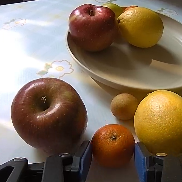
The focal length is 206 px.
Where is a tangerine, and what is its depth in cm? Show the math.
Pixel: (113, 145)
Endpoints: (113, 124), (113, 168)
Size in the image = 168 - 124 = 44 px
Real size ≈ 3.4 cm
Distance from the camera = focal length * real size / size in the image = 206 * 3.4 / 44 = 15.9 cm
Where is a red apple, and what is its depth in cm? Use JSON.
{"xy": [92, 27], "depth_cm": 23.5}
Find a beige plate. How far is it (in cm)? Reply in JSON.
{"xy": [170, 73], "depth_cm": 26.5}
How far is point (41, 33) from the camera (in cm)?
31.1
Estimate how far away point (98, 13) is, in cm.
24.4
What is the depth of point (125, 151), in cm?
14.9
